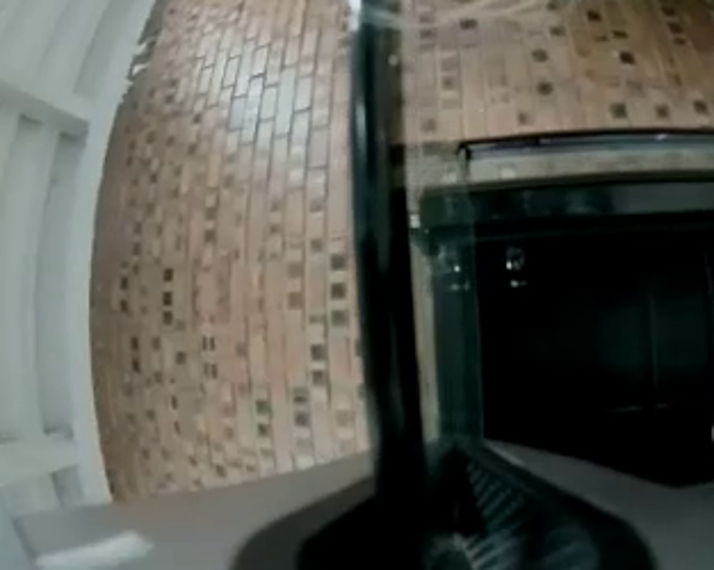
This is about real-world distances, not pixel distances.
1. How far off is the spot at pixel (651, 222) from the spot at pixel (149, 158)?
Just about 146.2 centimeters.
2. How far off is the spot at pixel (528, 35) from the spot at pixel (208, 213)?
Just about 102.9 centimeters.
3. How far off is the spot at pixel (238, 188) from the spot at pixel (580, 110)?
Just about 94.1 centimeters.
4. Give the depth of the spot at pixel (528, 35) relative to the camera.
About 70.6 centimeters.
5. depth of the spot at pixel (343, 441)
I'd estimate 81.7 centimeters.
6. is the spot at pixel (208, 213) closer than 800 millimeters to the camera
no
